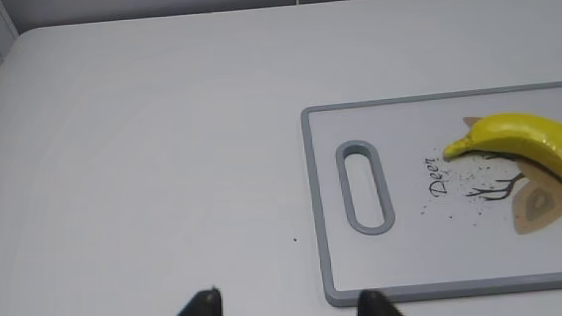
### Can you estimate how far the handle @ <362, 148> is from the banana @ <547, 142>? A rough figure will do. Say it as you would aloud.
sixteen centimetres

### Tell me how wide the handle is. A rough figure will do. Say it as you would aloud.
four centimetres

